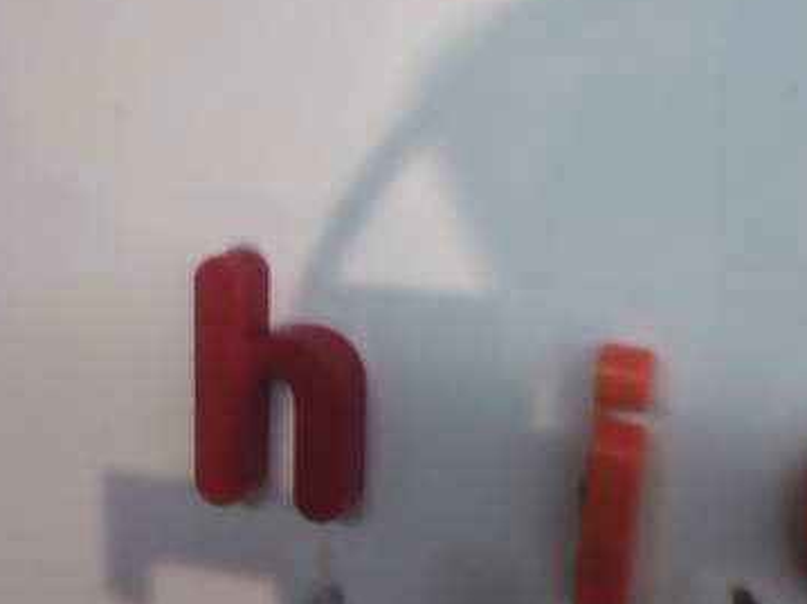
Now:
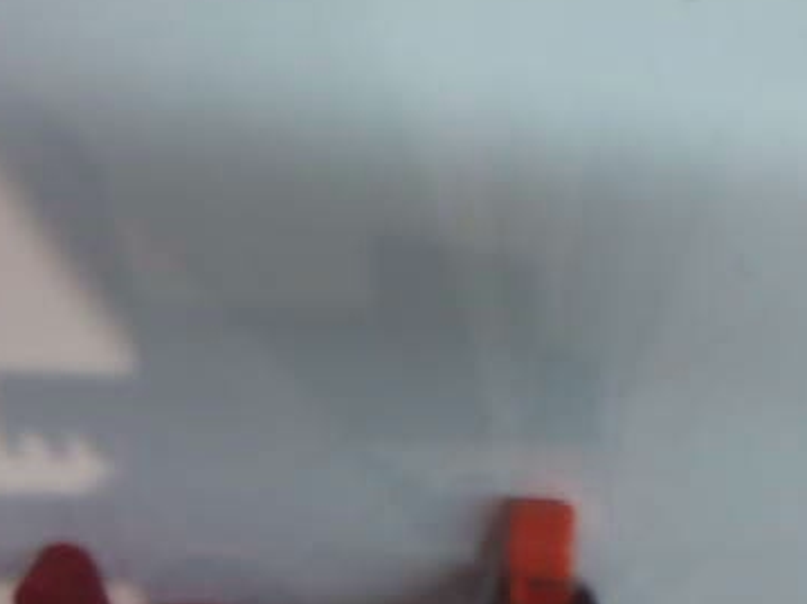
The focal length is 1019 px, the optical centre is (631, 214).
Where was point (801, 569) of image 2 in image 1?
out of view
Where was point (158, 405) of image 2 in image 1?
out of view
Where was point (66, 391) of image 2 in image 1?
out of view
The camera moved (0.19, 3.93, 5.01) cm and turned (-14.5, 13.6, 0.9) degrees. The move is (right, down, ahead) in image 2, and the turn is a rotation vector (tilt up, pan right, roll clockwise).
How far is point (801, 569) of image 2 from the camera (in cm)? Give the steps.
Same point in image 1: out of view, so can't triangulate
Depth by eye ≈ 10.3 cm
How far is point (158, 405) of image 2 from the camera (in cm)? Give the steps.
Same point in image 1: out of view, so can't triangulate
Depth by eye ≈ 9.5 cm
